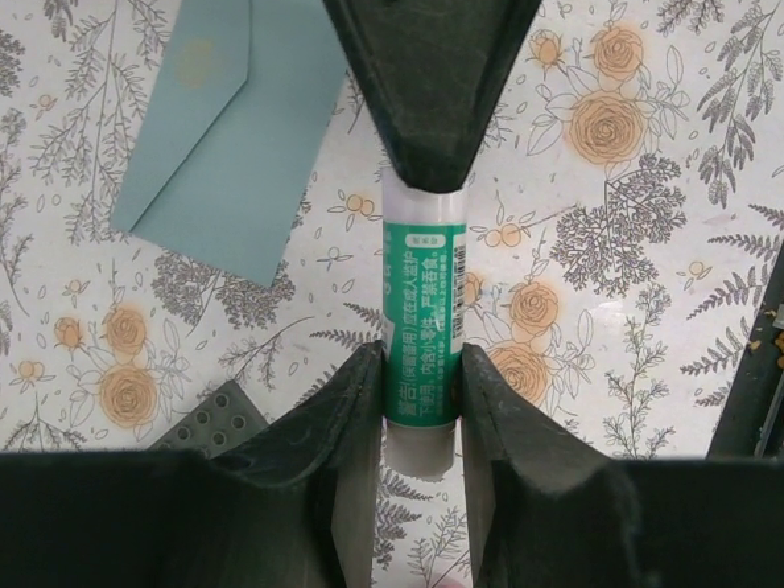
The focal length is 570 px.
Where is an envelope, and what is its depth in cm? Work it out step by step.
Position in the image: (251, 77)
Edges: (156, 82), (323, 137)
Apparent size = sqrt((323 - 156)^2 + (137 - 82)^2) = 176 px
Physical size: about 10.9 cm
Distance = focal length * physical size / apparent size = 570 * 10.9 / 176 = 35.3 cm
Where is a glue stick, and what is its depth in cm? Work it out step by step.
Position in the image: (425, 216)
Edges: (386, 324), (461, 323)
Apparent size = sqrt((461 - 386)^2 + (324 - 323)^2) = 75 px
Physical size: about 1.7 cm
Distance = focal length * physical size / apparent size = 570 * 1.7 / 75 = 12.9 cm
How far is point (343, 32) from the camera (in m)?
0.100
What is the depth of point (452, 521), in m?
0.329
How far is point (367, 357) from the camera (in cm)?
12.8
